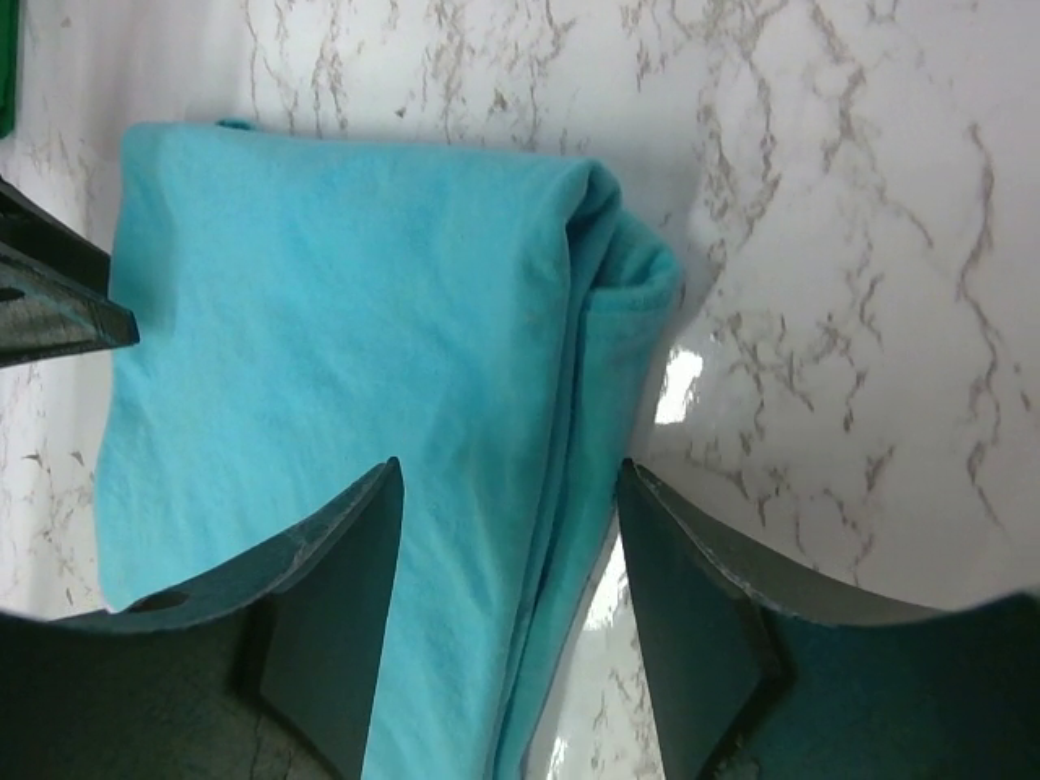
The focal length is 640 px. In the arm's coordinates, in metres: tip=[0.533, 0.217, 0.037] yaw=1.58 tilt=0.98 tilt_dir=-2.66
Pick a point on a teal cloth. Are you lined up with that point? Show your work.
Teal cloth: pixel (449, 309)
Spot straight below the gripper: (508, 480)
Error right in the picture: about -0.016 m
Error up in the picture: about 0.041 m
Picture right, in the arm's axes = (cos(yaw), sin(yaw)) = (cos(1.58), sin(1.58)) = (-0.009, 1.000)
Picture up, in the arm's axes = (-sin(yaw), cos(yaw)) = (-1.000, -0.009)
Move = error right * picture right + error up * picture up = -0.016 * (-0.009, 1.000) + 0.041 * (-1.000, -0.009) = (-0.041, -0.016) m
Goal = tip + move = (0.533, 0.217) + (-0.041, -0.016) = (0.492, 0.201) m
Distance to move = sqrt((-0.041)^2 + (-0.016)^2) = 0.044 m
Lined up (within 0.02 m)? 0.044 >= 0.02, so no
